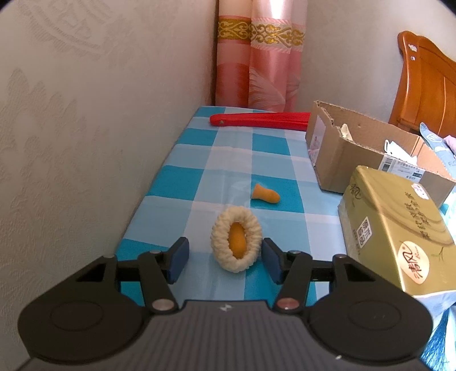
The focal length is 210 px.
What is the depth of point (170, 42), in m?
0.20
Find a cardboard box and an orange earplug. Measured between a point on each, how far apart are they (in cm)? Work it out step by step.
Cardboard box: pixel (335, 156), depth: about 19.6 cm
Orange earplug: pixel (263, 193), depth: about 20.6 cm
Difference in the image plane: about 8.5 cm
Depth difference = 20.6 - 19.6 = 1.0 cm
Total distance = sqrt(difference in the image plane^2 + depth difference^2) = sqrt(8.5^2 + 1.0^2) = 8.6 cm
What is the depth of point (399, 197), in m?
0.13
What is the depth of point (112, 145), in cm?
14.1
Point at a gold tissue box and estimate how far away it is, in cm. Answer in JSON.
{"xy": [395, 229], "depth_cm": 10.6}
